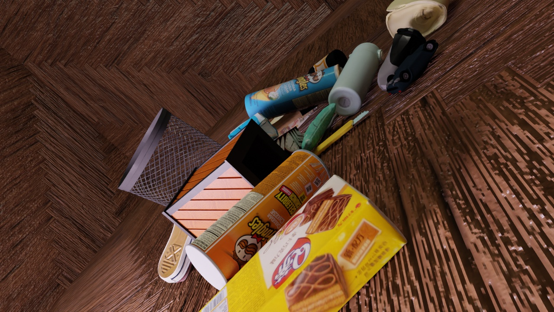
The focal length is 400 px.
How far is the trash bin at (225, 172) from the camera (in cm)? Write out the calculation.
Edge pixels: (173, 223), (270, 137)
Physical span across the view ≈ 22.7 cm
Span in the image = √((270 - 173)² + (223 - 137)²) = 130 px
Distance = focal length · physical span / span in the image = 400 · 22.7 / 130 = 69.8 cm
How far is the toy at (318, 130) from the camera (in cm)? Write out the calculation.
Edge pixels: (333, 103), (304, 149)
Physical span across the view ≈ 10.4 cm
Span in the image = √((333 - 304)² + (149 - 103)²) = 54 px
Distance = focal length · physical span / span in the image = 400 · 10.4 / 54 = 77.0 cm
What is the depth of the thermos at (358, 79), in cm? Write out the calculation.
Edge pixels: (373, 43), (337, 114)
Physical span across the view ≈ 16.3 cm
Span in the image = √((373 - 337)² + (114 - 43)²) = 80 px
Distance = focal length · physical span / span in the image = 400 · 16.3 / 80 = 81.5 cm
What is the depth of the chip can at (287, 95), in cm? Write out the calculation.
Edge pixels: (245, 107), (338, 76)
Physical span across the view ≈ 22.7 cm
Span in the image = √((338 - 245)² + (107 - 76)²) = 98 px
Distance = focal length · physical span / span in the image = 400 · 22.7 / 98 = 92.7 cm
